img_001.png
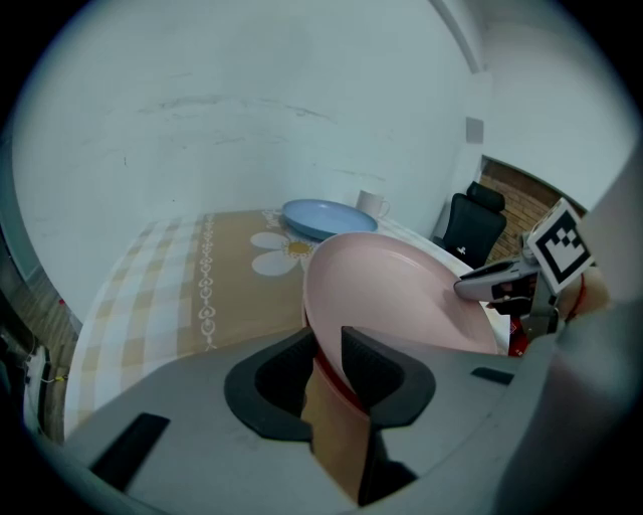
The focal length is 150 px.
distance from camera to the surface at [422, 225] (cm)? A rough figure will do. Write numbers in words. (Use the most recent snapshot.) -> One hundred six centimetres
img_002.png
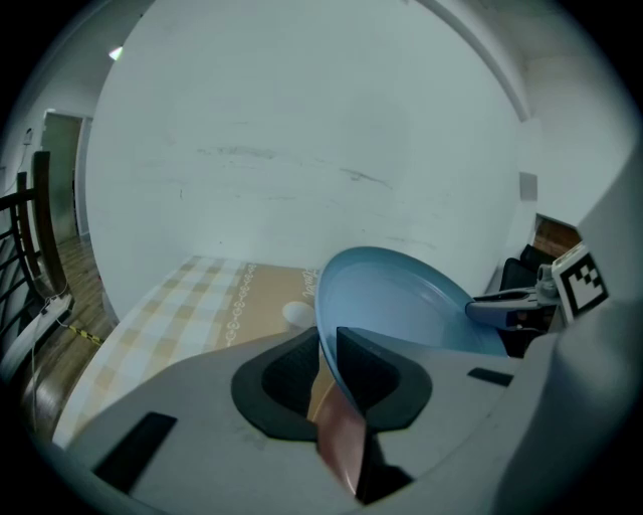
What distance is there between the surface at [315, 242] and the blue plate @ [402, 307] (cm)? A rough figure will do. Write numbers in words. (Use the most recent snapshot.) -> Twenty-nine centimetres
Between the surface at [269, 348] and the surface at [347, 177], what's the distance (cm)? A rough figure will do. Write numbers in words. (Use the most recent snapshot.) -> Forty centimetres
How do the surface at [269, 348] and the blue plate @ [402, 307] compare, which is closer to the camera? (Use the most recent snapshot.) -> The surface at [269, 348]
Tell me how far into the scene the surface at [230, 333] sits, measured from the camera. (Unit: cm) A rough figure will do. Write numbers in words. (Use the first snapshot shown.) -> Thirteen centimetres
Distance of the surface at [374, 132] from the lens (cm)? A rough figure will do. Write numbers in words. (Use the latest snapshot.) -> Thirty-three centimetres
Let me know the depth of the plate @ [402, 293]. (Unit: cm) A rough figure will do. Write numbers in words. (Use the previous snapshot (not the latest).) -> Eighteen centimetres
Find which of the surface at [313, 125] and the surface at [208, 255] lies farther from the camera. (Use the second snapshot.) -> The surface at [208, 255]
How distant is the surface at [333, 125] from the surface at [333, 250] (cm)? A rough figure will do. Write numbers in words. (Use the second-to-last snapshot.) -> Forty-four centimetres
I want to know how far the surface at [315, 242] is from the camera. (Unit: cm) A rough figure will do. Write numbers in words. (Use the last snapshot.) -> Forty-two centimetres
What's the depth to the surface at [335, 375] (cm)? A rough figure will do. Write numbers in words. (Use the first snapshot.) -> Nine centimetres
